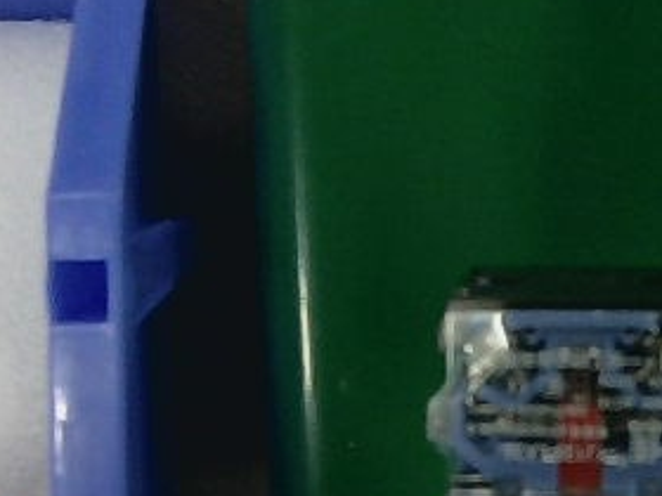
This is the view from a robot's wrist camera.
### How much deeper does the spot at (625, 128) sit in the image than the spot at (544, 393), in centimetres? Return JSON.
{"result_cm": 12.4}

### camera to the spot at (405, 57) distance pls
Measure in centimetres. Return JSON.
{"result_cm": 25.9}

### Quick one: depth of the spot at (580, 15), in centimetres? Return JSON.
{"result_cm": 25.8}

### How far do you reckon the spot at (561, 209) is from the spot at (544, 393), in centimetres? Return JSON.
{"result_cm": 13.2}

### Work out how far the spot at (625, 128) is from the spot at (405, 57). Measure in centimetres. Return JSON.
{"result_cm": 5.6}

